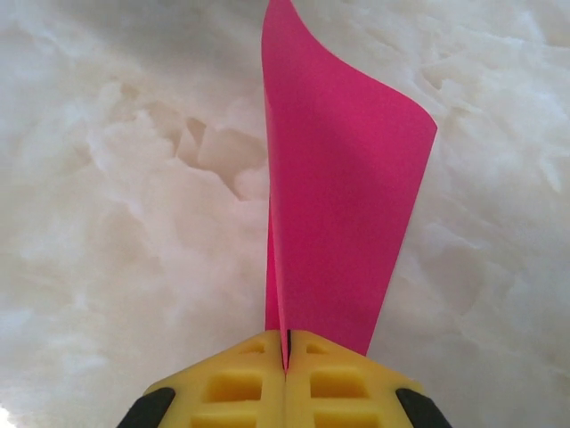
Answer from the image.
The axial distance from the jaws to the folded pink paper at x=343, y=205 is 5.9 centimeters.
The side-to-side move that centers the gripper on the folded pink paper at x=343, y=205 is 2.3 centimeters right.
